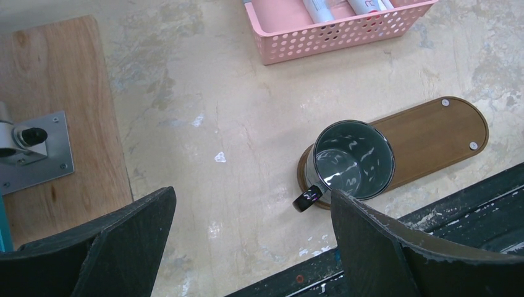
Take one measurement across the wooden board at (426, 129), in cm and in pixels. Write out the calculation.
Real span ≈ 10.0 cm
Endpoints: (418, 106), (440, 169)
Apparent span = √((440 − 418)² + (169 − 106)²) = 67 px
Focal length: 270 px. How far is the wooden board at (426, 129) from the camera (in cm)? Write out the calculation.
Distance = focal length × real span ÷ apparent span = 270 × 10.0 ÷ 67 = 40.3 cm
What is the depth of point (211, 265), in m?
0.357
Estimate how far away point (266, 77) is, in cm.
44.3
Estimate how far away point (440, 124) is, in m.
0.401
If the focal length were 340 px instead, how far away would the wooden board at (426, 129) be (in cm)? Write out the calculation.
Distance = focal length × real span ÷ apparent span = 340 × 10.0 ÷ 67 = 50.7 cm
